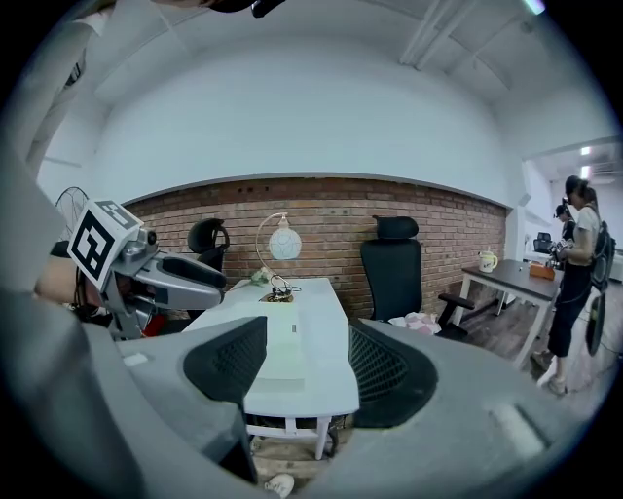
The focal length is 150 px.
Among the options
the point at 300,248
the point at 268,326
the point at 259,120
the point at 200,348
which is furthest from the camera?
the point at 259,120

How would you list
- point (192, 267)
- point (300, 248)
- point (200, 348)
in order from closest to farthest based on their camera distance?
point (200, 348) < point (192, 267) < point (300, 248)

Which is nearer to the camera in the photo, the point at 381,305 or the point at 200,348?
the point at 200,348

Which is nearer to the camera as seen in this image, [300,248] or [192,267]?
[192,267]

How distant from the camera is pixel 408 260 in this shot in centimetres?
83.9

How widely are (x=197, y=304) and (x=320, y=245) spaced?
876 millimetres

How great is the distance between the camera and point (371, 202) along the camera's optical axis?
959 mm

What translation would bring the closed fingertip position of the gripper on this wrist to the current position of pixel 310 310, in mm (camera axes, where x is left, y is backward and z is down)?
(-16, -479, 218)

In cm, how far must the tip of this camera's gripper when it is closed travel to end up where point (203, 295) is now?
11.3

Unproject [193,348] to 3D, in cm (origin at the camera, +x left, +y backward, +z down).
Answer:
(4.4, -4.1, 4.0)

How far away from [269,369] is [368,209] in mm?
1015

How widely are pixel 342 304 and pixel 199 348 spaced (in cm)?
110.6

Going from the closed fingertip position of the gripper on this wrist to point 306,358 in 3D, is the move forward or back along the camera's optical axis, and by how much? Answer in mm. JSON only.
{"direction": "forward", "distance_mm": 232}

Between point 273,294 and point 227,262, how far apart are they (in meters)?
0.54

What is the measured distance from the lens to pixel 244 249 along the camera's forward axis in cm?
97.4

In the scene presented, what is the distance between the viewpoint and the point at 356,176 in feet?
2.80

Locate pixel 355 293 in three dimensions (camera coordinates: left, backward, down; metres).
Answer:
(-0.354, -1.026, 0.354)

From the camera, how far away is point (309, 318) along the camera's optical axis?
52.9 centimetres

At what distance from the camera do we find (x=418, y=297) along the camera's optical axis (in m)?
0.81

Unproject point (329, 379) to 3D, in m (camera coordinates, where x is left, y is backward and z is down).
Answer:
(-0.050, -0.268, 0.308)

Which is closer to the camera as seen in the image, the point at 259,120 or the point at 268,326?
the point at 268,326

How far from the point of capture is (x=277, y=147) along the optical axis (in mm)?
778

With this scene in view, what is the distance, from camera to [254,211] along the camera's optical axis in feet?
3.11

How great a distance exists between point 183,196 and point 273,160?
0.78 meters

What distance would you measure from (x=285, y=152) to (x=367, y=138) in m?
0.53

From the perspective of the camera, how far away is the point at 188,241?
52.0cm

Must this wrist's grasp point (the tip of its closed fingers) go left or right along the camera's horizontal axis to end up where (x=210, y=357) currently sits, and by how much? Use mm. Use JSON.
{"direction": "left", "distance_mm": 31}
